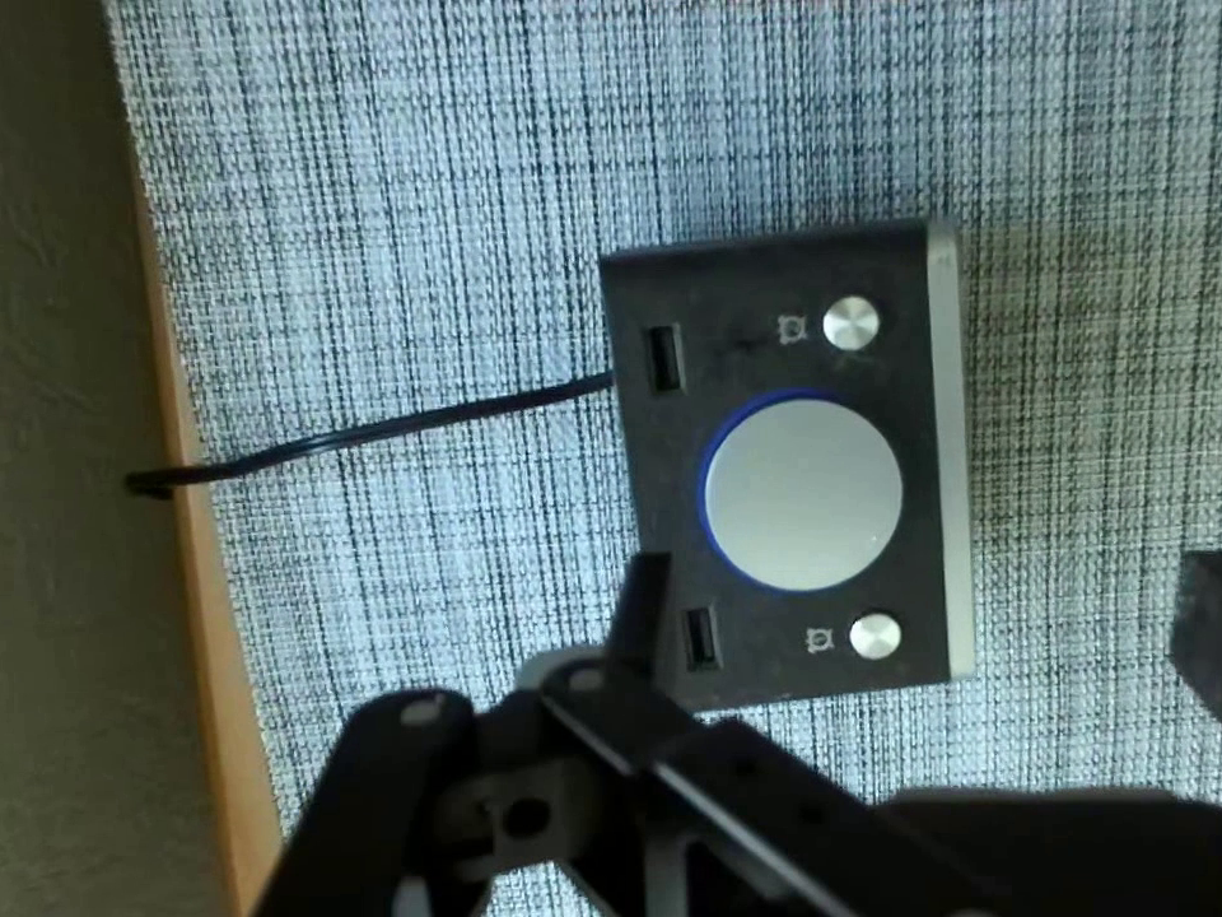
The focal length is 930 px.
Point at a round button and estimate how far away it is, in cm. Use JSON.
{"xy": [801, 485], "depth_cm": 17.6}
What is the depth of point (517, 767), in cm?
11.1
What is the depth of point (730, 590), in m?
0.184
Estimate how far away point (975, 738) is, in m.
0.269
